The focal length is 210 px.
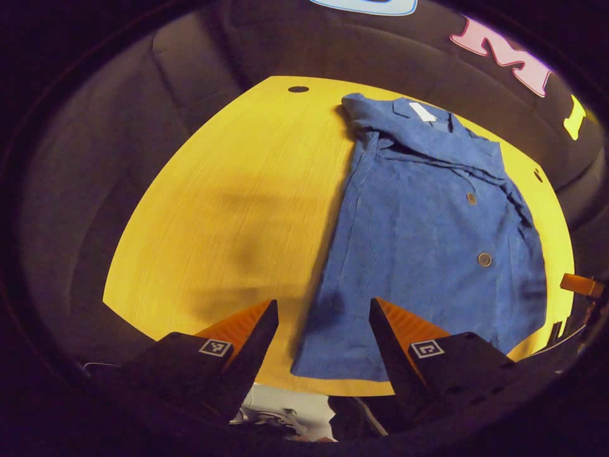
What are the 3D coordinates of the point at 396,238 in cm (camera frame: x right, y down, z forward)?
(10.0, 1.3, 20.5)

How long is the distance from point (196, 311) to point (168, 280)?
54 mm

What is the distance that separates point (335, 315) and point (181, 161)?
0.332 meters

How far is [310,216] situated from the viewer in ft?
0.732

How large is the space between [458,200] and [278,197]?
0.253 m

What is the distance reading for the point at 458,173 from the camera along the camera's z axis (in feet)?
0.835

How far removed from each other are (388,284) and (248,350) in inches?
5.91

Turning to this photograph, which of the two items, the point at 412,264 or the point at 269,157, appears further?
the point at 269,157

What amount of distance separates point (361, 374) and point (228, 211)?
0.244 m

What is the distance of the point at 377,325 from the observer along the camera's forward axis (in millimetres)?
115

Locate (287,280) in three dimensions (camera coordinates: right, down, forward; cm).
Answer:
(-1.7, 5.7, 19.1)

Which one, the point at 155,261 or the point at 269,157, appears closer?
the point at 155,261

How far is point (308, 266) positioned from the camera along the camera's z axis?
0.647 feet

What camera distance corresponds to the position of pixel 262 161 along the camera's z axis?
0.264 m

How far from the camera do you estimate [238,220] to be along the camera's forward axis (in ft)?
0.725

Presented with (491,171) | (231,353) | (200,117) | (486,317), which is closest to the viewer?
(231,353)

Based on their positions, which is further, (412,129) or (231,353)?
(412,129)

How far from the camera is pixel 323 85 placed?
42.0 centimetres

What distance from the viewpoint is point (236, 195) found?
237 mm

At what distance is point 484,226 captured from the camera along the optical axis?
0.208 meters

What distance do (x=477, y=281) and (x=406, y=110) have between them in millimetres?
404

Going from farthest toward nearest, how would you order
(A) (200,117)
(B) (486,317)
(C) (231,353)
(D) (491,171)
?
(A) (200,117) → (D) (491,171) → (B) (486,317) → (C) (231,353)

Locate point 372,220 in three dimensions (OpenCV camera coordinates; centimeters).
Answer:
(7.4, -1.0, 21.4)
